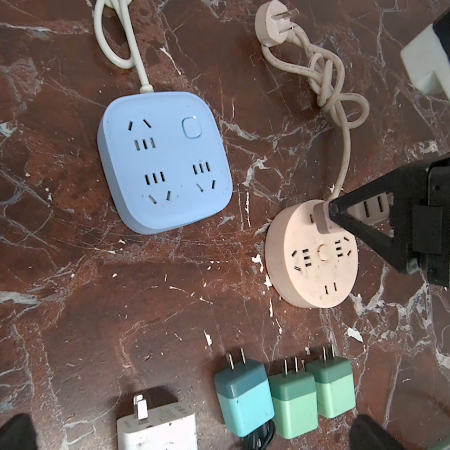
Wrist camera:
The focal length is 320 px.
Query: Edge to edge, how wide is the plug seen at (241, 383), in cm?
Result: 4.5 centimetres.
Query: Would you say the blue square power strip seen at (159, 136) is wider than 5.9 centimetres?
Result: Yes.
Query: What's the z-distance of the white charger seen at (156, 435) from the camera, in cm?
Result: 22.3 centimetres.
